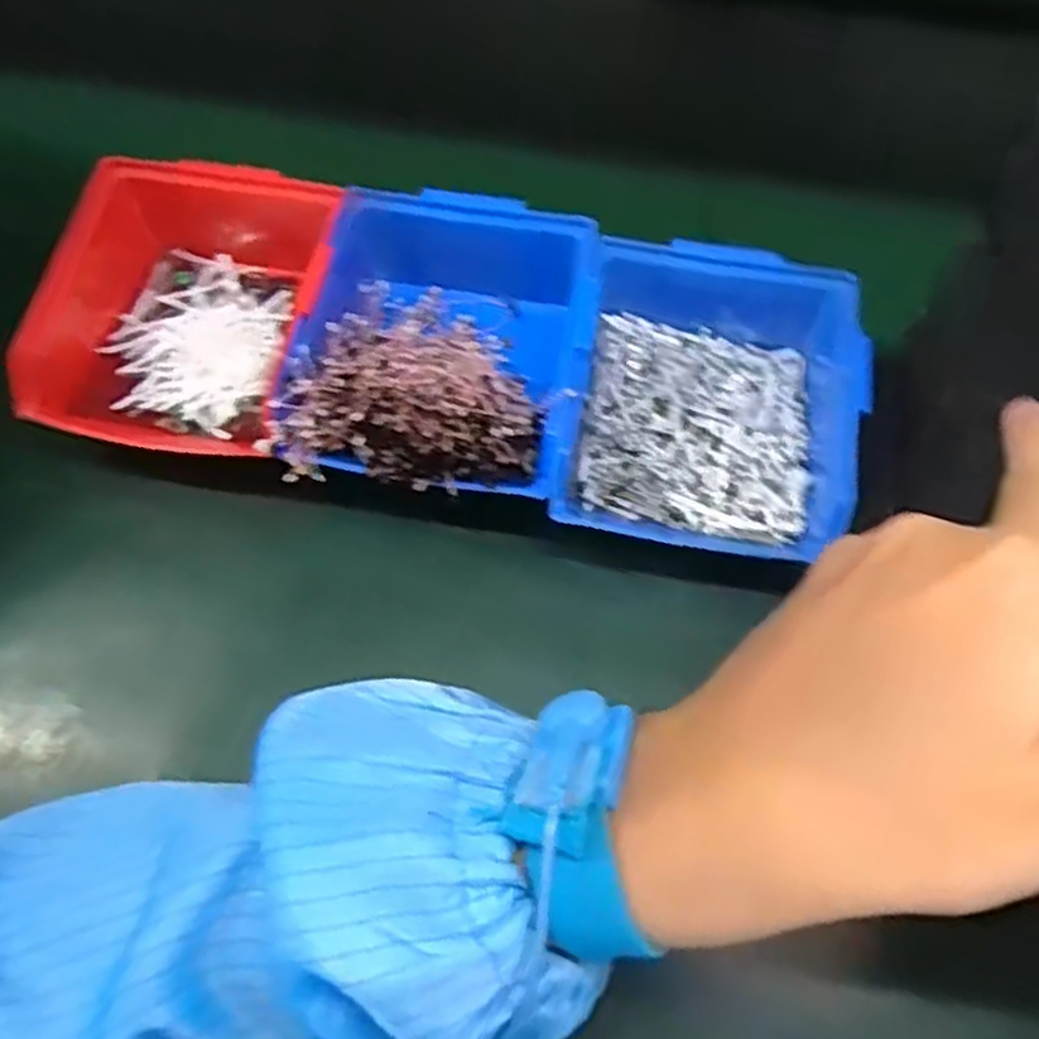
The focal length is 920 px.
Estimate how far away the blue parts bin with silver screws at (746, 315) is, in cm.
42.5
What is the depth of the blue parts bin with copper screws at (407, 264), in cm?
43.4
